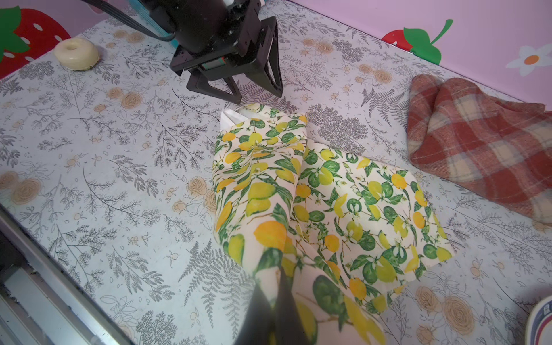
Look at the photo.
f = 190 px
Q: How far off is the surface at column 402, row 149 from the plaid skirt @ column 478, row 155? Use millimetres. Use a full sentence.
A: Going straight from the plaid skirt @ column 478, row 155 to the surface at column 402, row 149 covers 105 mm.
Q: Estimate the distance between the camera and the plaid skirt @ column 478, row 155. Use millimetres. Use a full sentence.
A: From the lens, the plaid skirt @ column 478, row 155 is about 313 mm away.
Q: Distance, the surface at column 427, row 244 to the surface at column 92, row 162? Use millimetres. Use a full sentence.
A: Taking depth into account, the surface at column 427, row 244 and the surface at column 92, row 162 are 523 mm apart.
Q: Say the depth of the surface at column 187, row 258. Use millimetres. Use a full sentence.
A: The range from the camera to the surface at column 187, row 258 is 267 mm.
